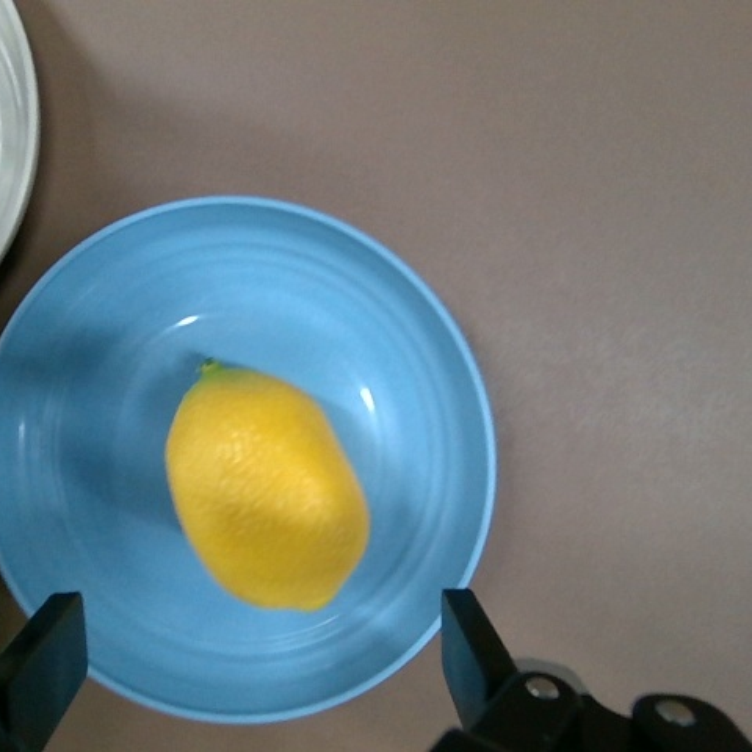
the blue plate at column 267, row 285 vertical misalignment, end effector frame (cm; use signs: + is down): -9
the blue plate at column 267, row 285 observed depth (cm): 23
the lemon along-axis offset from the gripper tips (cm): 2
